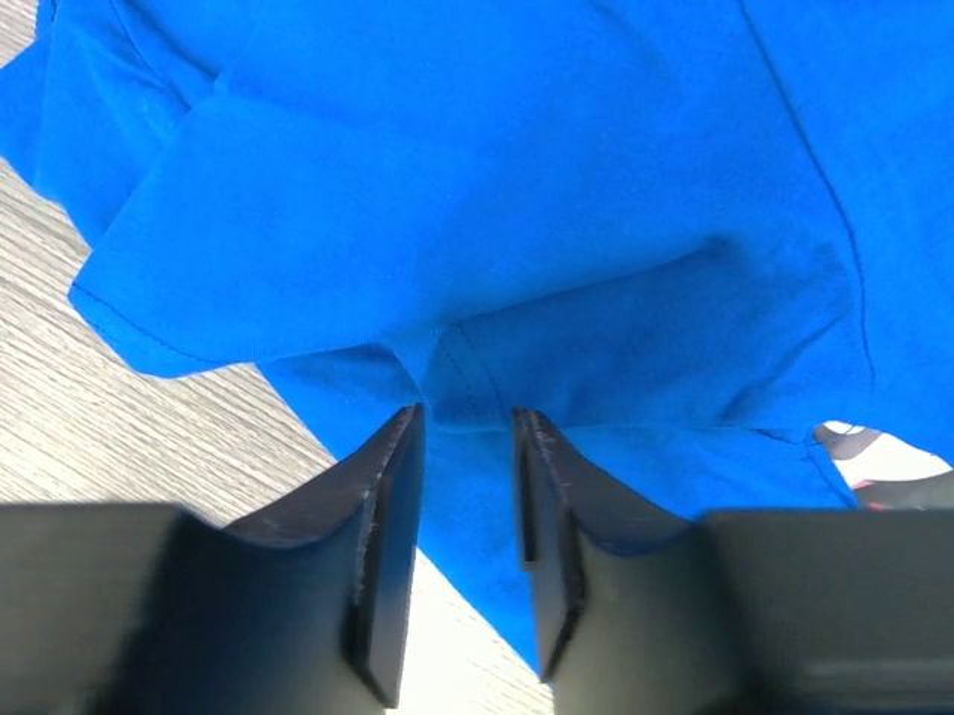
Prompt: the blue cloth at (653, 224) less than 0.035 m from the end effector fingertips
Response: No

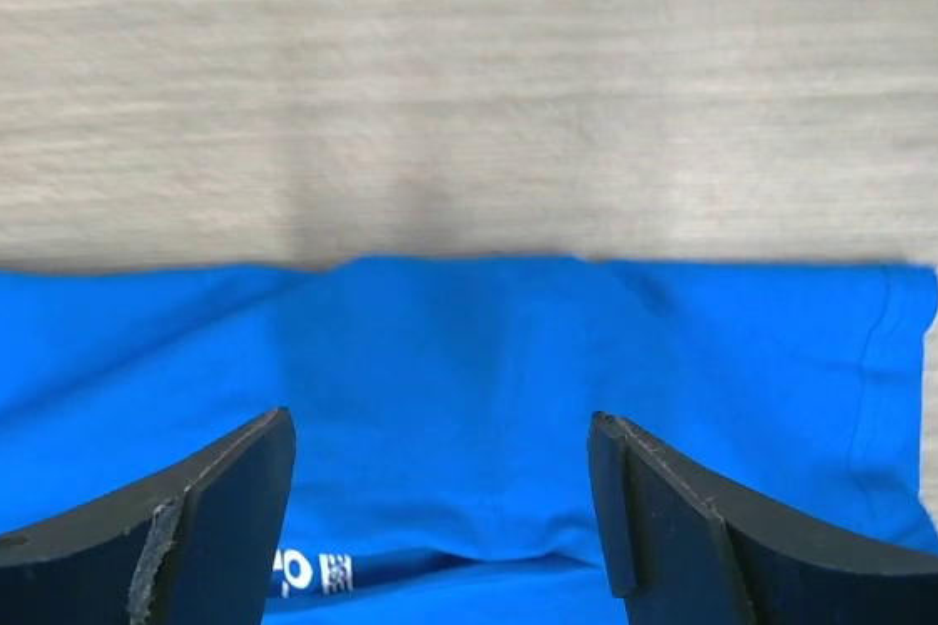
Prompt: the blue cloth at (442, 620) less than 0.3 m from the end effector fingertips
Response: Yes

